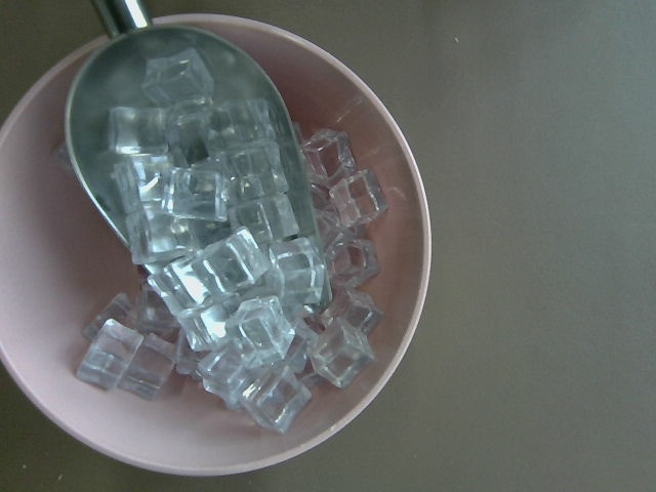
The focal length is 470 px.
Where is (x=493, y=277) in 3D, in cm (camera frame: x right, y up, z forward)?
(10.5, -2.1, 30.3)

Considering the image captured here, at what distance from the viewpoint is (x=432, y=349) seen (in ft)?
0.996

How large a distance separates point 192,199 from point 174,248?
0.024m

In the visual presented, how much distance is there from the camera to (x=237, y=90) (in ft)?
0.695

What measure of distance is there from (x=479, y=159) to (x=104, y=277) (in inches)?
9.36

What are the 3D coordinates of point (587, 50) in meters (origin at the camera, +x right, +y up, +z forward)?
(0.165, 0.124, 0.302)

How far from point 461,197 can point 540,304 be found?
0.086 meters

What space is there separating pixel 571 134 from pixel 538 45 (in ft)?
0.199

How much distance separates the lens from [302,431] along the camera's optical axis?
217 millimetres

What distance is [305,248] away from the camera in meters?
0.216

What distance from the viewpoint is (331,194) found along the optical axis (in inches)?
10.00

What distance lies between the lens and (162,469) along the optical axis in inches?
8.11

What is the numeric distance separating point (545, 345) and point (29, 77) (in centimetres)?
37.3

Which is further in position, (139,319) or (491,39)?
(491,39)

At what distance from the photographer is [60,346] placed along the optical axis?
9.16 inches

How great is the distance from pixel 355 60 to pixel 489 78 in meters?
0.086

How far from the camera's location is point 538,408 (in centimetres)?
30.4

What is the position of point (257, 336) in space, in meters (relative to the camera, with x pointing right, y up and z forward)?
(-0.032, -0.042, 0.215)

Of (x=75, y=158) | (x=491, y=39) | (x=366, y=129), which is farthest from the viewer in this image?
(x=491, y=39)

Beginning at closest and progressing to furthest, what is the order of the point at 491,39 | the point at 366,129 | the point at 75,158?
1. the point at 75,158
2. the point at 366,129
3. the point at 491,39

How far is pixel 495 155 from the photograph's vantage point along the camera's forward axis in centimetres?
30.2

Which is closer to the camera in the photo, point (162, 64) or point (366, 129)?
point (162, 64)

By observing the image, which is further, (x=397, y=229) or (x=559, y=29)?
(x=559, y=29)
